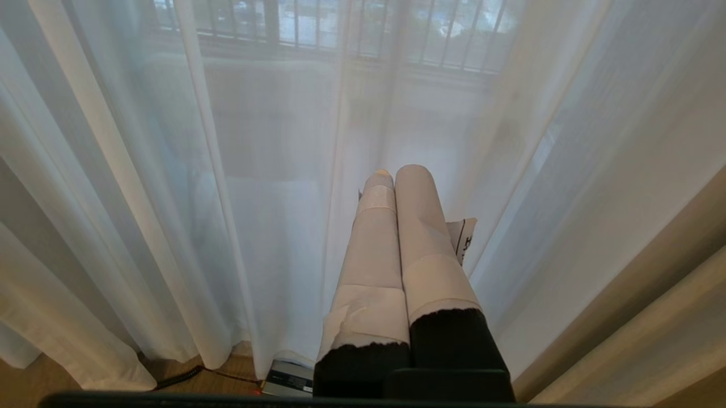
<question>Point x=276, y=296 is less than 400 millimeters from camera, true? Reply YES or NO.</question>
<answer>NO</answer>
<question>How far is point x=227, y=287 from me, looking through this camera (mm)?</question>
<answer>roughly 916 millimeters</answer>
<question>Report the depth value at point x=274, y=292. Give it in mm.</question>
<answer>roughly 856 millimeters</answer>
